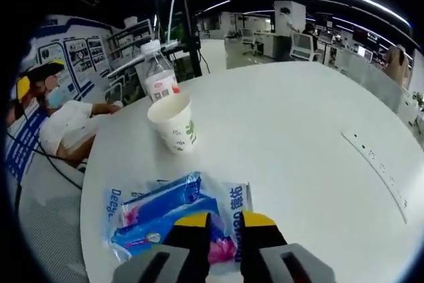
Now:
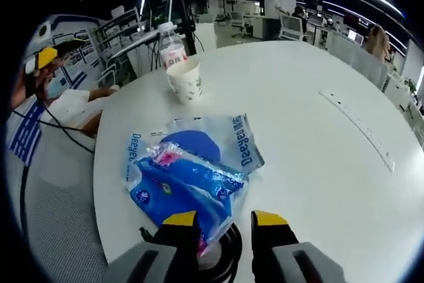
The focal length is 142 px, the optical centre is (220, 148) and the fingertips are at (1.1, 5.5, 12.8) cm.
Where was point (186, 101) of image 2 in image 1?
[175, 151]
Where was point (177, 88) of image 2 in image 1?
[162, 136]
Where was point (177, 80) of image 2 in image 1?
[161, 127]
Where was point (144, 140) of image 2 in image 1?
[124, 200]
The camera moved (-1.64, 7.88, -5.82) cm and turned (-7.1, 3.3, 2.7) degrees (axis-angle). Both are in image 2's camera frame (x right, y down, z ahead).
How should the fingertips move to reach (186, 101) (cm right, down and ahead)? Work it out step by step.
Same point in image 1: (175, 151)
Lens distortion: too large to triangulate
Depth ≈ 27.5 cm
Right of the camera ≈ -7.0 cm
Down from the camera ≈ -9.7 cm
Offset = (right, down, depth) - fingertips = (-7.0, -9.7, 27.5) - (1.1, 5.5, 12.8) = (-8.1, -15.2, 14.7) cm
Would closing now pinch that exact spot? no
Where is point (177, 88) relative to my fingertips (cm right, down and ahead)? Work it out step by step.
Same point in image 1: (162, 136)
Lens distortion: too large to triangulate
Depth ≈ 24.3 cm
Right of the camera ≈ -8.1 cm
Down from the camera ≈ -11.5 cm
Offset = (right, down, depth) - fingertips = (-8.1, -11.5, 24.3) - (1.1, 5.5, 12.8) = (-9.2, -17.0, 11.5) cm
Would closing now pinch that exact spot? no
